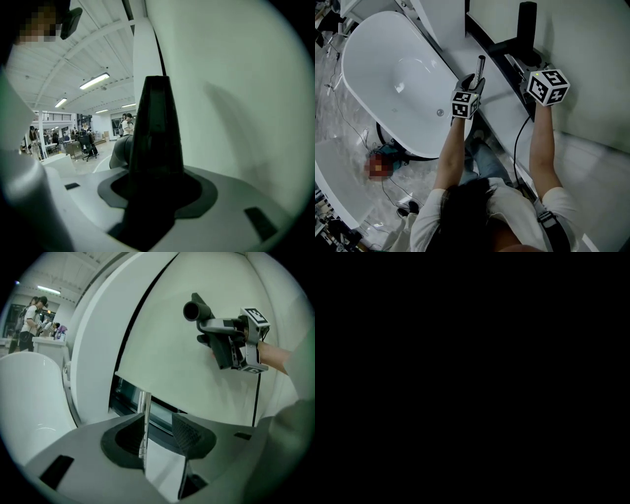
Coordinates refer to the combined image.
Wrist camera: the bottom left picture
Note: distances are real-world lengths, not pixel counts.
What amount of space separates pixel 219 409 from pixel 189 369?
18.8cm

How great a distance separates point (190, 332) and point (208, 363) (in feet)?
0.430

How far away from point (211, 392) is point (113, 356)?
0.465 meters

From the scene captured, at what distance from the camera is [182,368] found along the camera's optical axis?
0.872 ft

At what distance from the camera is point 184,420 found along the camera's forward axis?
0.078 meters

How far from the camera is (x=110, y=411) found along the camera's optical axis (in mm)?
475

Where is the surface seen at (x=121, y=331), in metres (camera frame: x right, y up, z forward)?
(-0.188, 0.231, 0.320)

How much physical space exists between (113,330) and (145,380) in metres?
0.281

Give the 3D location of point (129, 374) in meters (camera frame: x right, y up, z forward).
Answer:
(-0.159, 0.012, 0.390)

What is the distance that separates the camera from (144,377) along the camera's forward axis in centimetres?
34.3

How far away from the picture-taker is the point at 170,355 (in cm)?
28.2

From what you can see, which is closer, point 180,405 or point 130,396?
point 180,405

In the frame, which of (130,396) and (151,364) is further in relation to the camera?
(130,396)

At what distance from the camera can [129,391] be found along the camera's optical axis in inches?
22.25

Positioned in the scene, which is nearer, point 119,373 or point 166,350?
point 166,350

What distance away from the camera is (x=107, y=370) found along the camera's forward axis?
34.1 centimetres

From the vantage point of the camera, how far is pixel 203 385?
0.237 metres
